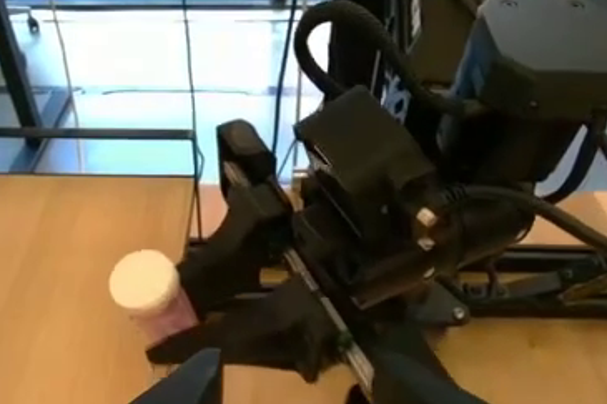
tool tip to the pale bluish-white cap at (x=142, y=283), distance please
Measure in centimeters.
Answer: ~12.1 cm.
